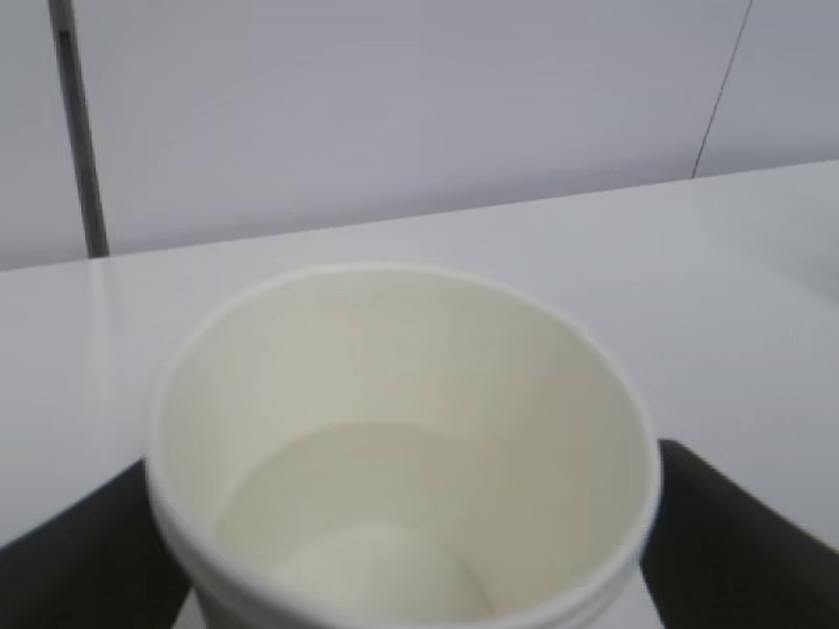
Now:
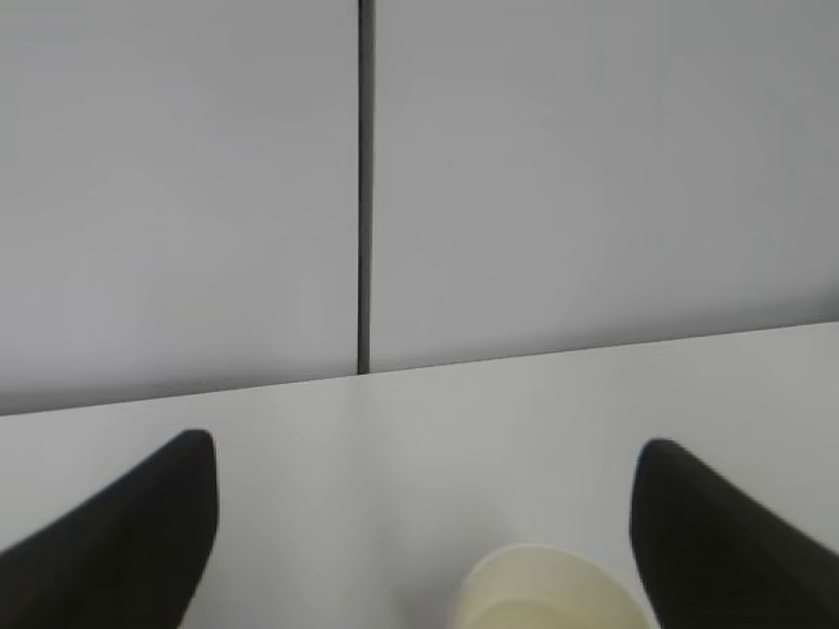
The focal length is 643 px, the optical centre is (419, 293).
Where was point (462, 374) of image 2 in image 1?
[255, 246]
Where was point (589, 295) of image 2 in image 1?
[414, 139]
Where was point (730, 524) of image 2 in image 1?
on the gripper
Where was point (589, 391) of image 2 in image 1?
[430, 250]
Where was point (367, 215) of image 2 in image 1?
out of view
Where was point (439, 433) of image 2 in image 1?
[222, 305]
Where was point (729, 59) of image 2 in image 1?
out of view
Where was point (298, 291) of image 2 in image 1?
out of view
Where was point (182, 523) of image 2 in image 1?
on the gripper
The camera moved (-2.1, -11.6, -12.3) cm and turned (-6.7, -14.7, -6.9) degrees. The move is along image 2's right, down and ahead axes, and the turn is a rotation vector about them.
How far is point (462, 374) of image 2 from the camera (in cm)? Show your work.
Match in image 1: (255, 246)
Lens distortion: small
Corrected for the turn = (255, 246) rotated by (6.7, 14.7, 6.9) degrees = (433, 162)
Disparity in y = 162 - 374 = -212 px
Pixels from centre = 162 - 293 = -131 px
Depth = (focal length * move down - pixels from centre * move ahead) / disparity = (643 * (-11.6) - (-131) * (-12.3)) / (-212) = (-7458.8 - 1611.3) / (-212) = -9070.1 / (-212) = 42.8 cm
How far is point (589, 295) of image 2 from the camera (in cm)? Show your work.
Match in image 1: (414, 139)
Lens distortion: small
Corrected for the turn = (414, 139) rotated by (6.7, 14.7, 6.9) degrees = (610, 60)
Disparity in y = 60 - 295 = -235 px
Pixels from centre = 60 - 293 = -233 px
Depth = (focal length * move down - pixels from centre * move ahead) / disparity = (643 * (-11.6) - (-233) * (-12.3)) / (-235) = (-7458.8 - 2865.9) / (-235) = -10324.7 / (-235) = 43.9 cm
